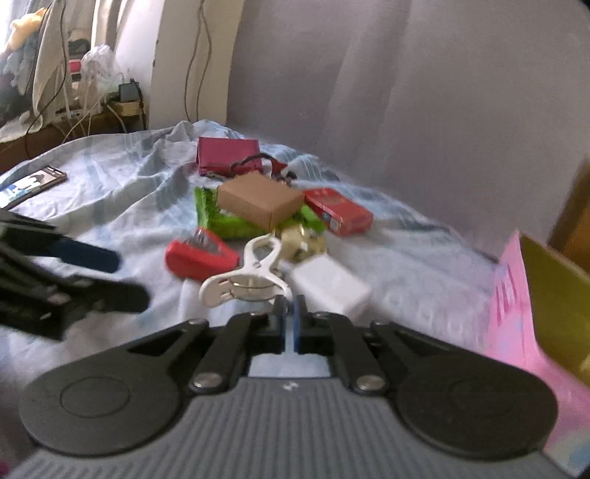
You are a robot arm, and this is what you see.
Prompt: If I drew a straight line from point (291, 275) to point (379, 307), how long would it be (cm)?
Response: approx. 8.3 centimetres

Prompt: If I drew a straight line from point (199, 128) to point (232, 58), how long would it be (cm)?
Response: approx. 20.4 centimetres

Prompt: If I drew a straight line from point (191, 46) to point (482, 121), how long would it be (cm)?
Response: approx. 74.5 centimetres

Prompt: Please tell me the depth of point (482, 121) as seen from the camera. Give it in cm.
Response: approx. 31.7 centimetres

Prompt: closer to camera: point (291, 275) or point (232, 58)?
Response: point (291, 275)

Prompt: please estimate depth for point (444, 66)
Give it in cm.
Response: approx. 31.9 centimetres

